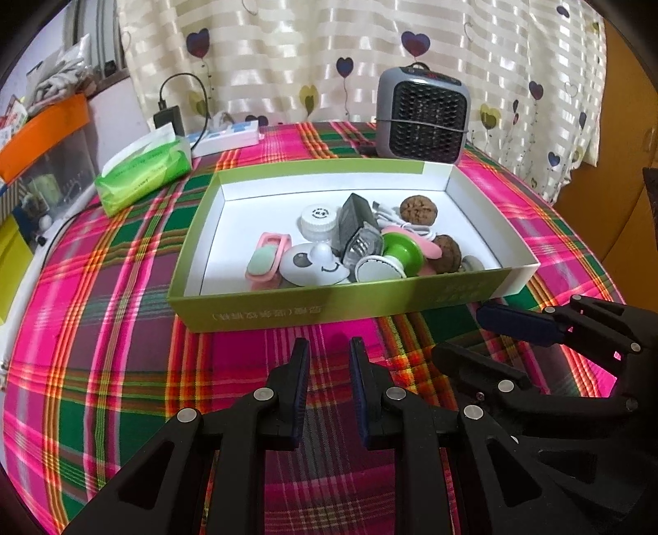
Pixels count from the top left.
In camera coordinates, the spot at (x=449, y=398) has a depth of 0.11 meters.
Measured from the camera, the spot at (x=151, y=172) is 0.24 meters away.
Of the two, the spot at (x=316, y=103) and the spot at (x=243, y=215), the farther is the spot at (x=316, y=103).
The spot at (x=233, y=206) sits 0.22 meters from the camera.
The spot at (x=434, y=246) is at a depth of 0.15 meters.
